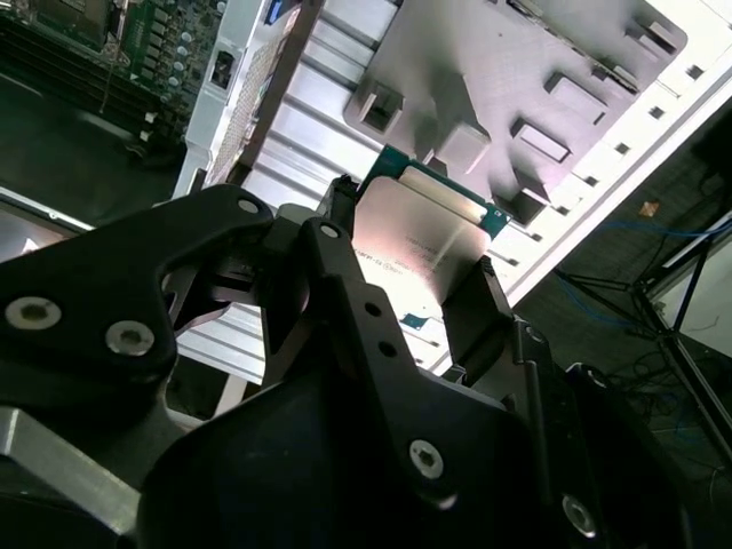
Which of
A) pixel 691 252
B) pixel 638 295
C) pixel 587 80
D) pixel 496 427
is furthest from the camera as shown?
pixel 638 295

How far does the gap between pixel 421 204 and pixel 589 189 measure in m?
0.377

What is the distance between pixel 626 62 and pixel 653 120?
69mm

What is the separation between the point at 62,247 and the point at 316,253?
48 millimetres

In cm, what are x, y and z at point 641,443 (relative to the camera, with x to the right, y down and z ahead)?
(6.1, 3.8, 9.9)

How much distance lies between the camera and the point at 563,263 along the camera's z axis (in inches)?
59.38

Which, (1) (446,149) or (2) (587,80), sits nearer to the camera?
(1) (446,149)

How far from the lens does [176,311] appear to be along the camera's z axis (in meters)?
0.093

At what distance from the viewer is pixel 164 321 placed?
0.230 ft

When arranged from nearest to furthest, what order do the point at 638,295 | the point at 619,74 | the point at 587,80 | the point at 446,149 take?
1. the point at 446,149
2. the point at 619,74
3. the point at 587,80
4. the point at 638,295

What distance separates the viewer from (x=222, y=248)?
0.326ft

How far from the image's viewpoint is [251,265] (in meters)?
0.108

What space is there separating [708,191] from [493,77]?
1.284 meters

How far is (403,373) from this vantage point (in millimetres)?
78

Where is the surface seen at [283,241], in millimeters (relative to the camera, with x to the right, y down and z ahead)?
(-20, -8, 112)

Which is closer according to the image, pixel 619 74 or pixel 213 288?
pixel 213 288

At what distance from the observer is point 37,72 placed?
1.304 ft

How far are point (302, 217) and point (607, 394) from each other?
91 mm

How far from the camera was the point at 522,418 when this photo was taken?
0.091 m

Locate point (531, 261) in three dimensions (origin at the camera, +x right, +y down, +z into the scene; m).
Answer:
(0.190, -0.013, 0.515)

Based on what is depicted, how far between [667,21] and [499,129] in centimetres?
14.8

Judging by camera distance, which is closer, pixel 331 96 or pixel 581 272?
pixel 331 96

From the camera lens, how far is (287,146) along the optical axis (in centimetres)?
45.1
